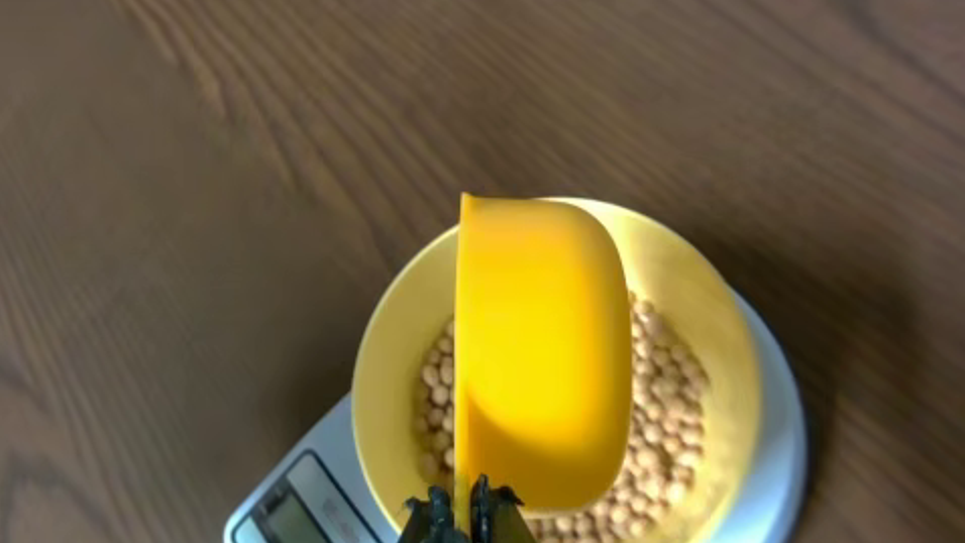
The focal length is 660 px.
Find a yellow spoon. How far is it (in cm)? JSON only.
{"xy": [544, 330], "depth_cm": 10.3}
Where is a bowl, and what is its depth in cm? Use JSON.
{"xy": [675, 279], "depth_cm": 19.1}
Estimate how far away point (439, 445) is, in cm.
22.2
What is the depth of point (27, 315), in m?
0.379
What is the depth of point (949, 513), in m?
0.219
